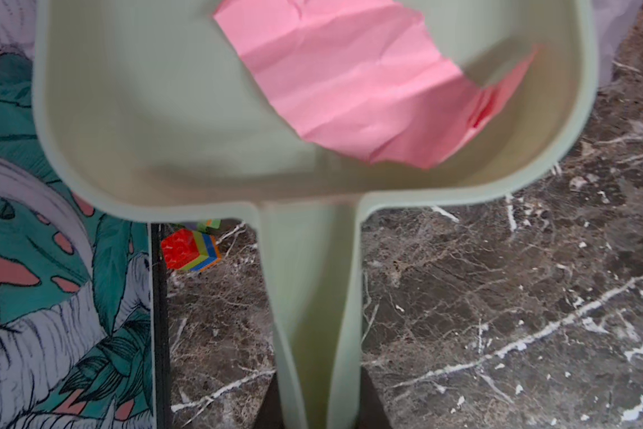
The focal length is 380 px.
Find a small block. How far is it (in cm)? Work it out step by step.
Position in the image: (192, 248)
Edge pixels: (162, 248), (220, 251)
Apparent size = √((220 - 162)² + (251 - 248)²) = 58 px
True size ≈ 7.1 cm
Distance = focal length · true size / apparent size = 380 · 7.1 / 58 = 46.5 cm
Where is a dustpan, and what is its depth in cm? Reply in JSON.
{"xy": [119, 21], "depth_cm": 10.8}
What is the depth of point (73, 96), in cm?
9.1
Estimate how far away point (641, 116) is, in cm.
39.2
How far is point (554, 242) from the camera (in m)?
0.39
